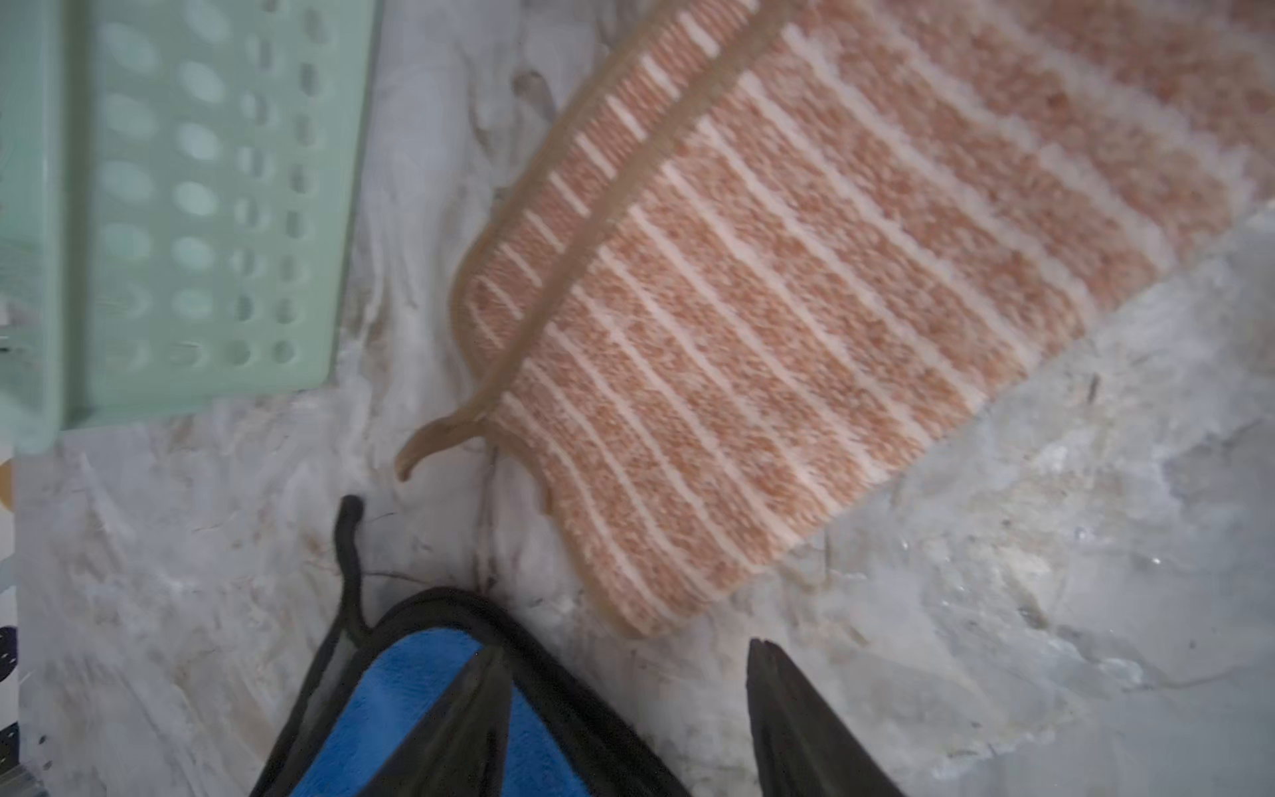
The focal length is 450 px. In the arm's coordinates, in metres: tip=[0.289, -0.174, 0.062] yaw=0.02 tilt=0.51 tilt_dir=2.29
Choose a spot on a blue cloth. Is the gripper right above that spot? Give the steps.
Blue cloth: pixel (413, 689)
Spot straight below the gripper: (688, 556)
Gap right in the image ~ -0.099 m
Gap up in the image ~ -0.053 m
Image right, in the arm's axes = (cos(yaw), sin(yaw)) = (cos(0.02), sin(0.02)) = (1.000, 0.020)
Image up, in the arm's axes = (-sin(yaw), cos(yaw)) = (-0.020, 1.000)
Move = gap right * image right + gap up * image up = -0.099 * (1.000, 0.020) + (-0.053) * (-0.020, 1.000) = (-0.098, -0.055) m
Goal = tip + move = (0.289, -0.174) + (-0.098, -0.055) = (0.191, -0.229) m
Distance to move = sqrt((-0.098)**2 + (-0.055)**2) = 0.112 m
Lined up (within 0.02 m)? 0.112 >= 0.02, so no
